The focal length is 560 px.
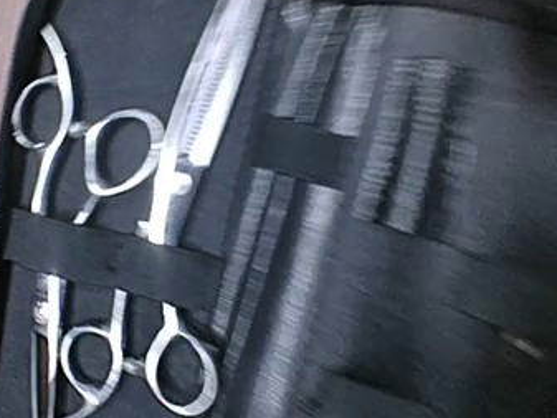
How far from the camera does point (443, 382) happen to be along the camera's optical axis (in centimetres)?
16.6

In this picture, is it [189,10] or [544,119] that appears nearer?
[544,119]

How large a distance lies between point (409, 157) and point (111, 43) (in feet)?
0.345

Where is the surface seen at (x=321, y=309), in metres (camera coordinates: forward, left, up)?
(0.179, -0.014, -0.033)

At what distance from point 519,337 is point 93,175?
0.146 metres

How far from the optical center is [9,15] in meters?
0.186

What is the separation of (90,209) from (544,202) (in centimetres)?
14.3

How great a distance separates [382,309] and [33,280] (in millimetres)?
118

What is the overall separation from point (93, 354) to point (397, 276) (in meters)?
0.107

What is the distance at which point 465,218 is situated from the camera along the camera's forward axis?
0.526 feet

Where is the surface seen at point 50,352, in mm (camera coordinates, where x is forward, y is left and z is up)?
(183, 81, -50)

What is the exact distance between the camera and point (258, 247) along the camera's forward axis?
0.598ft

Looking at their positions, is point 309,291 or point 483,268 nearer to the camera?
point 483,268

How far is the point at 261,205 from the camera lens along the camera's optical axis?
0.596 ft

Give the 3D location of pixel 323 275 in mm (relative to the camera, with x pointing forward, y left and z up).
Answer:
(179, -14, -21)

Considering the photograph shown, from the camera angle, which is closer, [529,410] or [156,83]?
[529,410]

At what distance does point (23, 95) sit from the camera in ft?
0.584

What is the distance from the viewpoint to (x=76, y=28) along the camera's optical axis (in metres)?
0.178

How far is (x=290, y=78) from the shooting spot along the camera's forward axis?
7.06 inches

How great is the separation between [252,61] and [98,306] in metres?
0.097

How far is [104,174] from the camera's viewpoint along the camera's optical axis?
0.597ft
